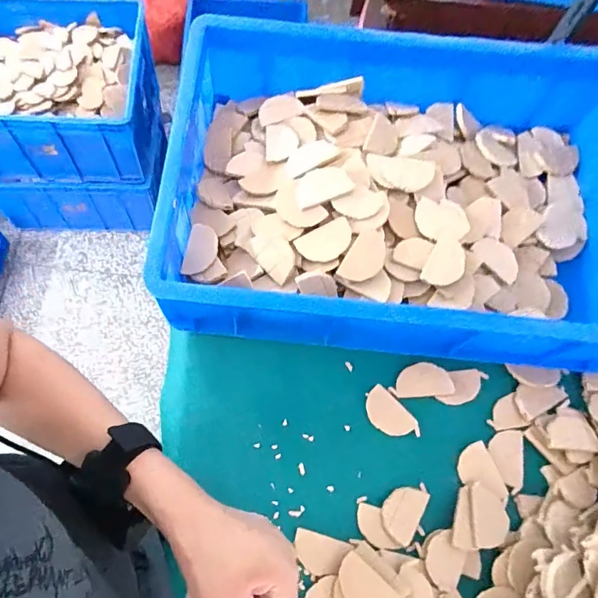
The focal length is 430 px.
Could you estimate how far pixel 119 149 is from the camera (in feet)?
4.00

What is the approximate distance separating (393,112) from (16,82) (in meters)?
1.06

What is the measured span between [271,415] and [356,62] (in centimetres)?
51.4

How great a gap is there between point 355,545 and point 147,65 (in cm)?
130.6

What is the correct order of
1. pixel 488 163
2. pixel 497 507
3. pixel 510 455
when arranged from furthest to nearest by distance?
pixel 488 163 → pixel 510 455 → pixel 497 507

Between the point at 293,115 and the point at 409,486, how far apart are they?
1.719 ft

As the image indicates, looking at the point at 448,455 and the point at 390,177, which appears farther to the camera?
the point at 390,177

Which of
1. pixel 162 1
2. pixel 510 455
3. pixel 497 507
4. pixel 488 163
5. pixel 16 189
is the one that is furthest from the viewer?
pixel 162 1

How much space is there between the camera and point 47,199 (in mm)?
1322

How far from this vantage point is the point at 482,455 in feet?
1.73

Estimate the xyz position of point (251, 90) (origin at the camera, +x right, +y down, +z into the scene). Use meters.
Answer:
(-0.079, -0.300, 0.710)

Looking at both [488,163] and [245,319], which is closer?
[245,319]

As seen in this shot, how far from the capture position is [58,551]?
0.587ft

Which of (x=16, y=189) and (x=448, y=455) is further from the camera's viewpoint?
(x=16, y=189)

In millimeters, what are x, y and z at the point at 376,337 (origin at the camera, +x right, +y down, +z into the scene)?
(93, 55, 551)

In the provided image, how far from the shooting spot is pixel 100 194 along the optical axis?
4.378 ft

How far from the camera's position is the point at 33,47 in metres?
1.26

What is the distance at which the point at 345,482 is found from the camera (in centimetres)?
50.6

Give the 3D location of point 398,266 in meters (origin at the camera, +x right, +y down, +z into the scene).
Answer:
(0.117, -0.031, 0.564)

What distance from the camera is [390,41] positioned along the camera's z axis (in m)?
0.68

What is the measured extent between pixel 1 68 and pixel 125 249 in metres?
0.57

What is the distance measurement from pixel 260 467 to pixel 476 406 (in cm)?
28.7

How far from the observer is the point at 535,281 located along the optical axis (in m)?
0.63
